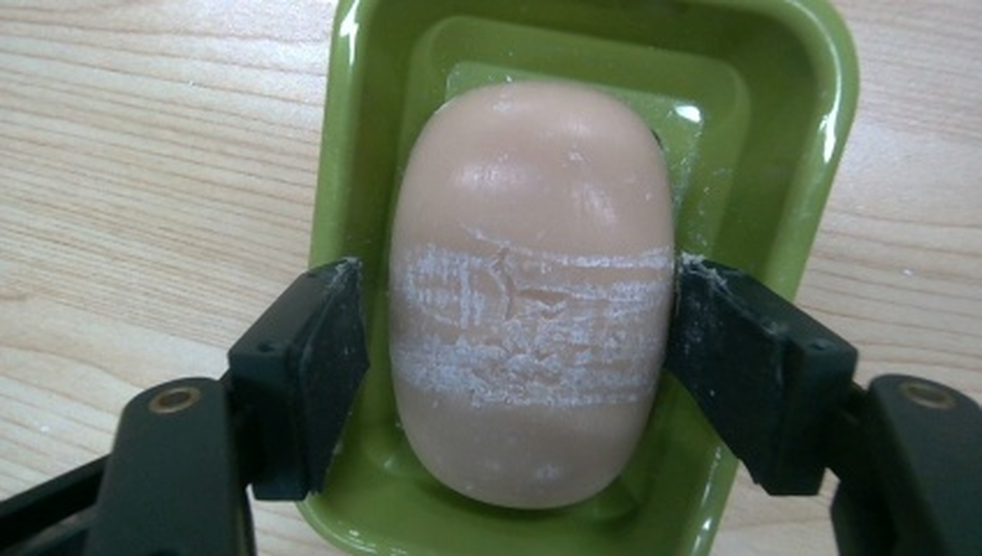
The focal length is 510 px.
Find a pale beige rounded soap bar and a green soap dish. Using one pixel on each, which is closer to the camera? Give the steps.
Pale beige rounded soap bar: pixel (529, 260), depth ≈ 7.6 cm
Green soap dish: pixel (730, 70), depth ≈ 10.5 cm
Compare the depths: 7.6 < 10.5
Answer: pale beige rounded soap bar
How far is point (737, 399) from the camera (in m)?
0.075
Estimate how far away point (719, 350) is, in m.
0.079
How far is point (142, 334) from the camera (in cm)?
14.6
